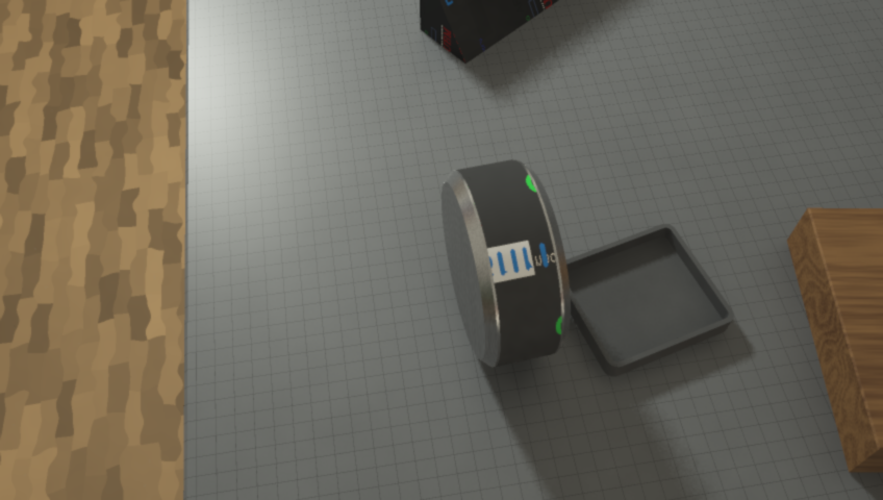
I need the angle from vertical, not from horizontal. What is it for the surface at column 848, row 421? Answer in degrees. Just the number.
0
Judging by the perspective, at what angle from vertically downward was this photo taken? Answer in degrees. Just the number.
33
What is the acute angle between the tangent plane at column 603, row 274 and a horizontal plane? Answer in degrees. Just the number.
0
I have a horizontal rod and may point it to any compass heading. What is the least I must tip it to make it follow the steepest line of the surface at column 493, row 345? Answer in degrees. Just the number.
84
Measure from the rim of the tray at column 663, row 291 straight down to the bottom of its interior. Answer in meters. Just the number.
0.008
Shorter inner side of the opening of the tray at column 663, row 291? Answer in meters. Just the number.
0.054
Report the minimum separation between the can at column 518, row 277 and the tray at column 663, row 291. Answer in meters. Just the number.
0.013
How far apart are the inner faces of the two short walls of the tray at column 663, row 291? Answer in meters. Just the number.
0.061
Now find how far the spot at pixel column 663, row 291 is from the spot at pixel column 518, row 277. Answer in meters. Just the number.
0.112
